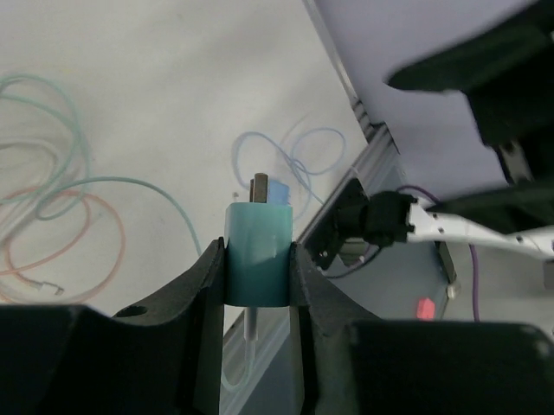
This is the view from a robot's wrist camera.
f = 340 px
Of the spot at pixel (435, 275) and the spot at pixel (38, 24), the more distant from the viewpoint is the spot at pixel (435, 275).
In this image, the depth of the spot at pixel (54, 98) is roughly 0.344 m.
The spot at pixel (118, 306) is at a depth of 0.378 m.
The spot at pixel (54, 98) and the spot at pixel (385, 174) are 0.650 m apart.
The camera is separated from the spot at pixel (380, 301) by 0.751 m.
